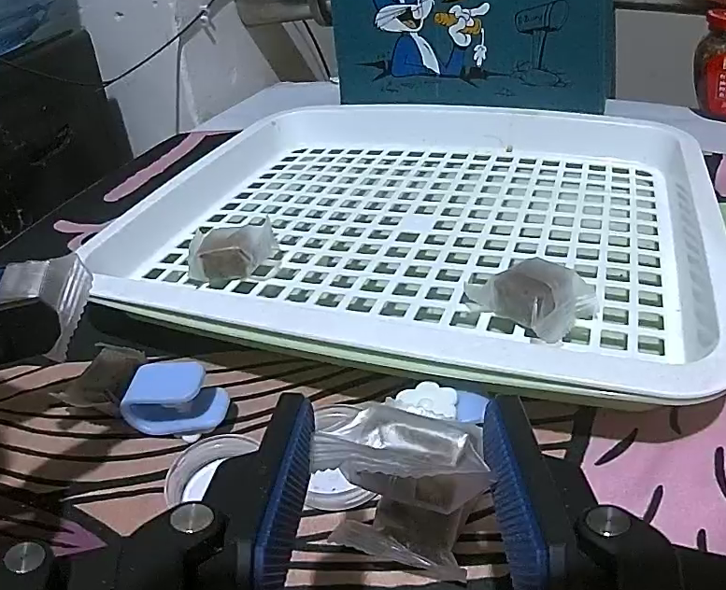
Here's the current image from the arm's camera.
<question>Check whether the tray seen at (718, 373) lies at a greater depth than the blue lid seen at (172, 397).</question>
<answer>Nope.</answer>
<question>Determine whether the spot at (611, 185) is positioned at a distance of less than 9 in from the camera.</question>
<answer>Nope.</answer>
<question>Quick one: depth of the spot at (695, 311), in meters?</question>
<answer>I'd say 0.209 m.</answer>
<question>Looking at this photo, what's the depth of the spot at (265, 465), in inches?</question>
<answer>About 3.8 in.</answer>
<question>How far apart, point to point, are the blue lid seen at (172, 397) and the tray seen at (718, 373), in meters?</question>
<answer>My estimate is 0.191 m.</answer>
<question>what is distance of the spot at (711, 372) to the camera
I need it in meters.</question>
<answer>Roughly 0.161 m from the viewpoint.</answer>
